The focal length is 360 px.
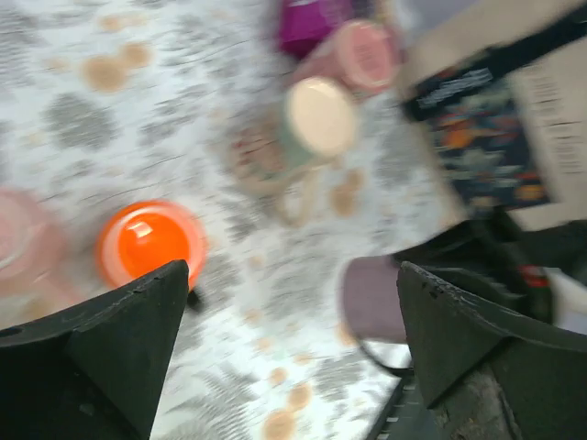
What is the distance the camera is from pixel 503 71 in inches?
18.21

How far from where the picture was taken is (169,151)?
384 mm

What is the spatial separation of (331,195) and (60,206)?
0.308 meters

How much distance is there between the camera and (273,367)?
41.1 centimetres

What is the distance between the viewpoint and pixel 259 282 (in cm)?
41.5

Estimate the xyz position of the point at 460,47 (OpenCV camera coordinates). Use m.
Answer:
(0.226, -0.240, 0.483)

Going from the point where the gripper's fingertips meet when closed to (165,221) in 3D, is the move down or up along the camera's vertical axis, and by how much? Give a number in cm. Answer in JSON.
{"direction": "up", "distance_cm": 2.1}

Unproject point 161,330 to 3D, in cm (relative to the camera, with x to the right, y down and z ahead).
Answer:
(-4.5, 3.6, 12.0)

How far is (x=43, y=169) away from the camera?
1.069ft

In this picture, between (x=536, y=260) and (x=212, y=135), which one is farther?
(x=212, y=135)

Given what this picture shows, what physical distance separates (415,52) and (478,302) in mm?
529

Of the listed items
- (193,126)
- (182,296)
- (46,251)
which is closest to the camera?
(182,296)

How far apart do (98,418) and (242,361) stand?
33.0 cm

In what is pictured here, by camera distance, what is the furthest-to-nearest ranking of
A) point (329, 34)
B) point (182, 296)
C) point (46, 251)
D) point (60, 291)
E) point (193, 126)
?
1. point (329, 34)
2. point (193, 126)
3. point (60, 291)
4. point (46, 251)
5. point (182, 296)

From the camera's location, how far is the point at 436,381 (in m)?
0.107

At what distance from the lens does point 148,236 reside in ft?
0.939

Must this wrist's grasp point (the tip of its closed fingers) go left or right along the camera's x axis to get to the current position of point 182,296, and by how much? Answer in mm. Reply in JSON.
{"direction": "left", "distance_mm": 42}

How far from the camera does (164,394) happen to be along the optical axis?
35.1 centimetres

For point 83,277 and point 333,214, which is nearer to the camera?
point 83,277

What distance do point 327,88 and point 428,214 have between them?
0.327m

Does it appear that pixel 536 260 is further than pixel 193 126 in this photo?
No

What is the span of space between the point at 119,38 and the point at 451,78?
1.410 ft

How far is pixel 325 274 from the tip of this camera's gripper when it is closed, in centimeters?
31.8

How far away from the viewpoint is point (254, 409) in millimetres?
394

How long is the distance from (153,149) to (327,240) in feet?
0.774

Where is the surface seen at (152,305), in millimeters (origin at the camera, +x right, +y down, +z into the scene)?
(-45, 26, 112)

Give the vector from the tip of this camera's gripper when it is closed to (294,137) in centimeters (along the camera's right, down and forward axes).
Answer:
(0.2, -9.3, 16.1)
